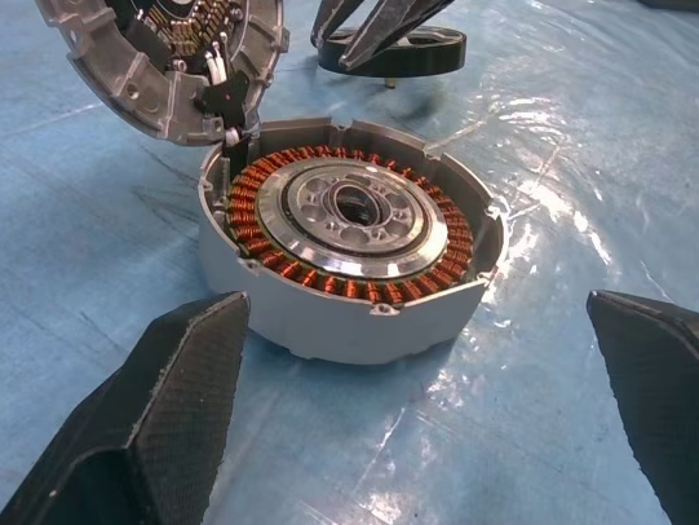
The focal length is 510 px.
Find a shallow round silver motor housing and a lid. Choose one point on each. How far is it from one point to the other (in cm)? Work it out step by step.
Shallow round silver motor housing: at (333, 235), depth ~ 14.3 cm
Lid: at (147, 32), depth ~ 12.6 cm
Gap across the image ~ 6.7 cm
Depth gap = 14.3 - 12.6 = 1.7 cm
Total distance = sqrt(gap across the image**2 + depth gap**2) = sqrt(6.7**2 + 1.7**2) = 6.9 cm
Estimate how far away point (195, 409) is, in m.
0.076
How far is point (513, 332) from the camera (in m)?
0.182
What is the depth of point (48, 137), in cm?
19.5
